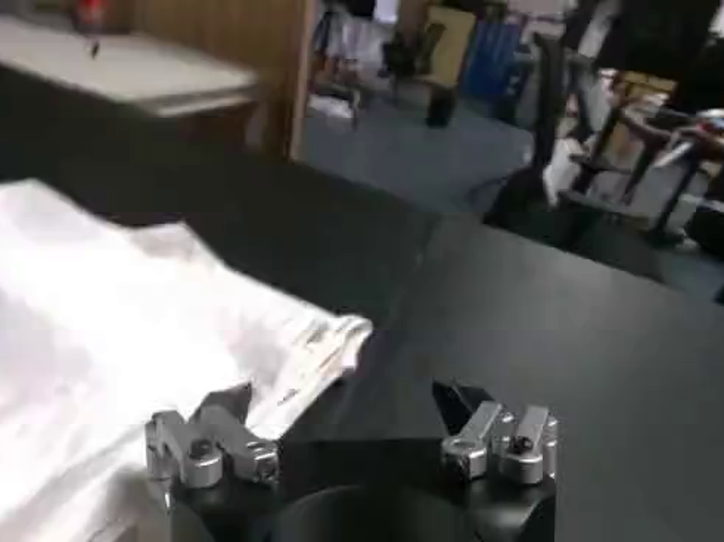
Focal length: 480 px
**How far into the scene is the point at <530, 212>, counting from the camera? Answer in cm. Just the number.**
147.5

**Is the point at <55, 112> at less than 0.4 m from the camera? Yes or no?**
No

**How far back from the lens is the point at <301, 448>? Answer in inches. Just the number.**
5.5

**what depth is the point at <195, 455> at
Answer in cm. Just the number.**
12.4

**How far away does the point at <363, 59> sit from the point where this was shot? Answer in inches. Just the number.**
254.5

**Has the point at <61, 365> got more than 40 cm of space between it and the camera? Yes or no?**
No

